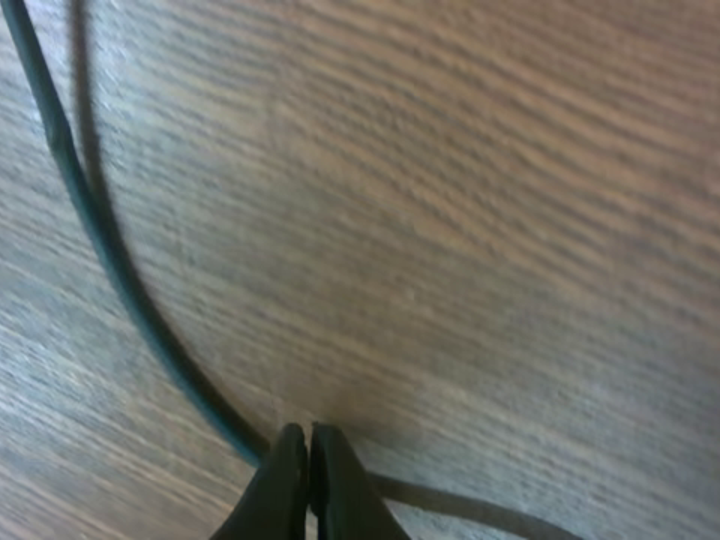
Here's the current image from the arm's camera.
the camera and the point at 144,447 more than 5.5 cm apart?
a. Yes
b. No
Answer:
a
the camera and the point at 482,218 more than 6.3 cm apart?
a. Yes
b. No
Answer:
a
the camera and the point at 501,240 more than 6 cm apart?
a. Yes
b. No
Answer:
a
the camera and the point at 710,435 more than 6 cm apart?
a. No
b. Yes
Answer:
b
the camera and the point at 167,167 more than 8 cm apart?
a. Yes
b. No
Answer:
a
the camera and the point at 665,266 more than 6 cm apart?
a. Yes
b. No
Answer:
a
